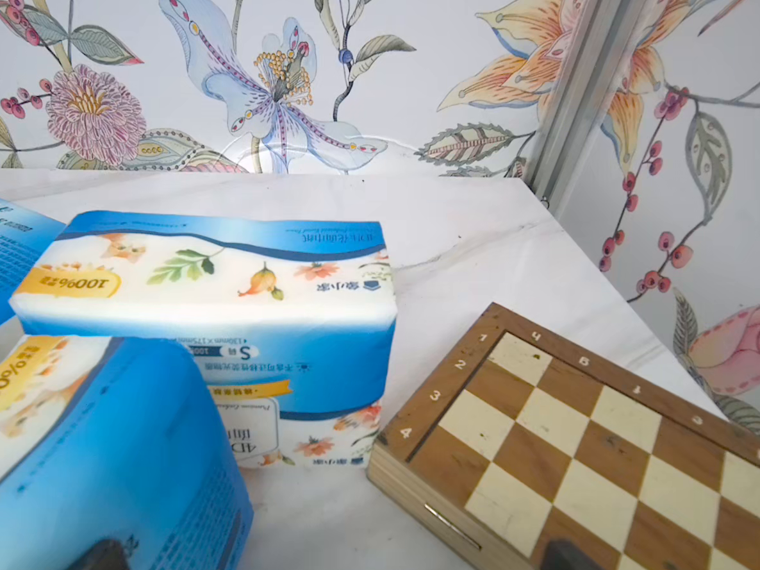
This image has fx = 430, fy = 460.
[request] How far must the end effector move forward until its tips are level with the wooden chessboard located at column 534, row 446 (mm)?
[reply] 84 mm
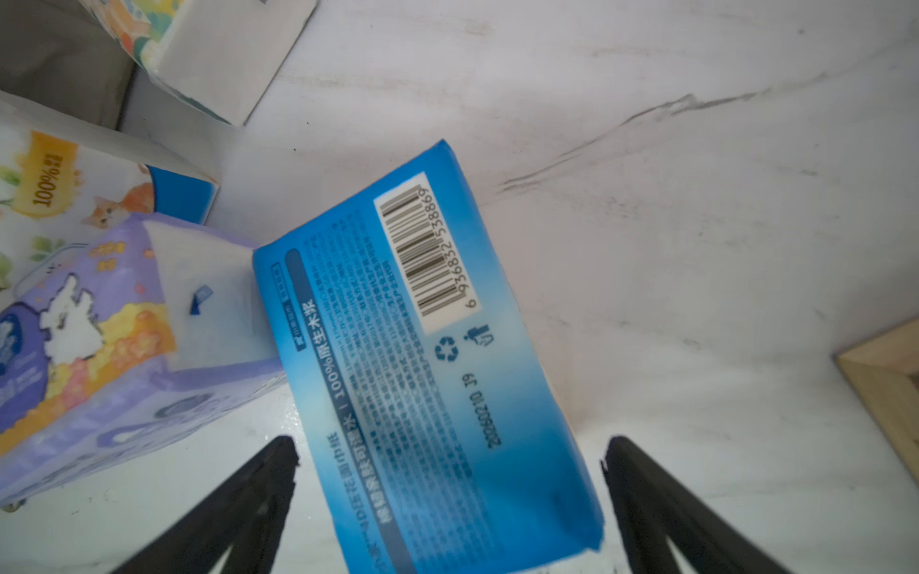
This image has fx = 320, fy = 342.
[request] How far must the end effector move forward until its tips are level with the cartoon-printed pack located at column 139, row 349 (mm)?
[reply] 13 mm
